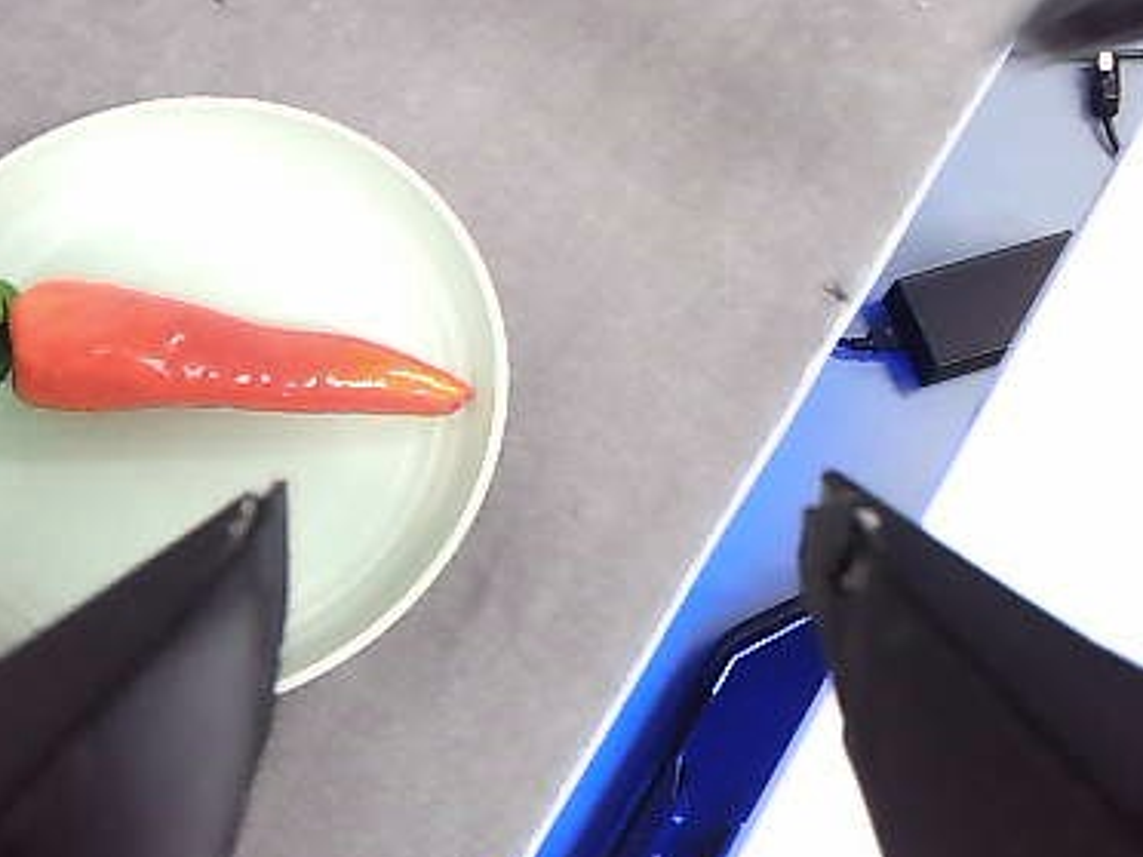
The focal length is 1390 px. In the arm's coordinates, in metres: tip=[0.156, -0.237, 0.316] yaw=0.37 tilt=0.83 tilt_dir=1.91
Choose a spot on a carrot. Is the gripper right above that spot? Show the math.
Carrot: at (222, 357)
Spot straight below the gripper: (527, 818)
Error right in the image ≈ -0.094 m
Error up in the image ≈ 0.126 m
Image right, in the arm's axes = (cos(yaw), sin(yaw)) = (cos(0.37), sin(0.37)) = (0.932, 0.362)
Image up, in the arm's axes = (-sin(yaw), cos(yaw)) = (-0.362, 0.932)
Move = error right × image right + error up × image up = -0.094 × (0.932, 0.362) + 0.126 × (-0.362, 0.932) = (-0.133, 0.083) m
Goal = tip + move = (0.156, -0.237) + (-0.133, 0.083) = (0.023, -0.154) m
Length of the move = √((-0.133)² + 0.083²) = 0.157 m
Lined up (within 0.02 m)? 0.157 ≥ 0.02, so no
